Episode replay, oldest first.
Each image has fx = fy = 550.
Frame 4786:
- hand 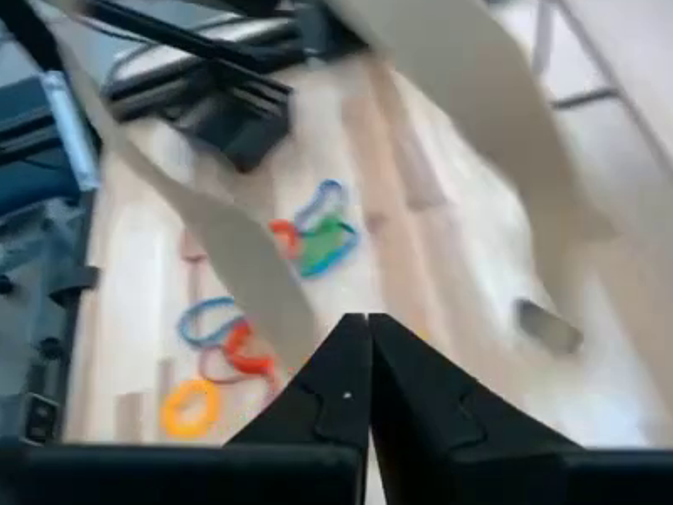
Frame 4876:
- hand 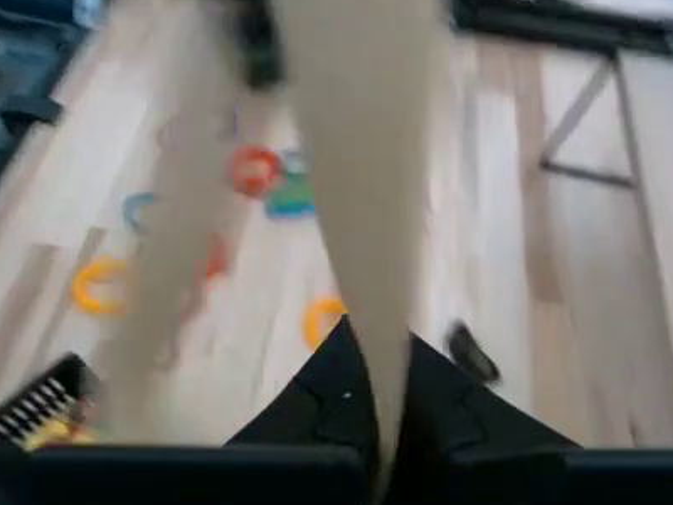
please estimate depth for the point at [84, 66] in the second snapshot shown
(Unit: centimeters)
58.2 cm
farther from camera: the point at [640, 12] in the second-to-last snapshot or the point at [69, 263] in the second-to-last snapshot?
the point at [69, 263] in the second-to-last snapshot
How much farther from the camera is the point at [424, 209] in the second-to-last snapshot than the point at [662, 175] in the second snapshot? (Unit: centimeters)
14.4 cm
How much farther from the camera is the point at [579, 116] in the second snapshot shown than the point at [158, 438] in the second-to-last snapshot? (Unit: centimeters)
15.5 cm
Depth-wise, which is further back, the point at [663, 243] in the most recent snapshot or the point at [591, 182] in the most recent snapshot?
the point at [591, 182] in the most recent snapshot
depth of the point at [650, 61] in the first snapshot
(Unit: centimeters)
37.3 cm
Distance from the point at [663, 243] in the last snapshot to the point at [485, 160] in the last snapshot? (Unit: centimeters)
24.5 cm
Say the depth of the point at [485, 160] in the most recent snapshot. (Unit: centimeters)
58.0 cm
